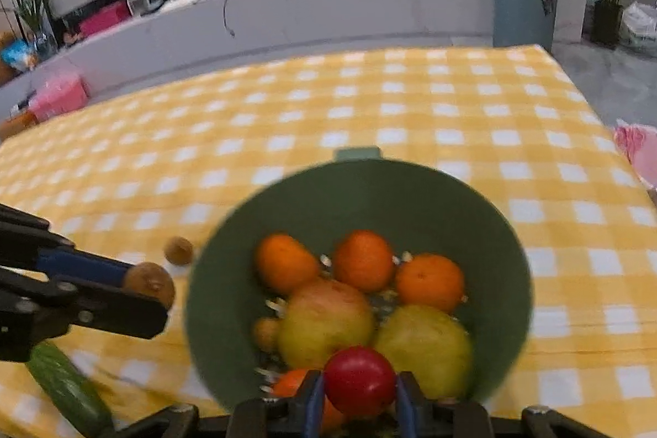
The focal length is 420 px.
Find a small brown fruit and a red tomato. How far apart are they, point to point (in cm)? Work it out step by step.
Small brown fruit: pixel (147, 278), depth ≈ 16.5 cm
Red tomato: pixel (359, 378), depth ≈ 14.0 cm
Gap in the image plane ≈ 10.0 cm
Depth gap = 16.5 - 14.0 = 2.5 cm
Total distance = √(gap in the image plane² + depth gap²) = √(10.0² + 2.5²) = 10.3 cm
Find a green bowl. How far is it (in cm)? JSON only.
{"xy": [420, 209], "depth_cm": 28.2}
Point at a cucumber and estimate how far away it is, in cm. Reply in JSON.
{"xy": [68, 388], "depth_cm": 24.7}
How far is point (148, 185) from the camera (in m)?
0.429
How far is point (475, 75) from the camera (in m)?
0.493
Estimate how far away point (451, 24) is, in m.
1.494
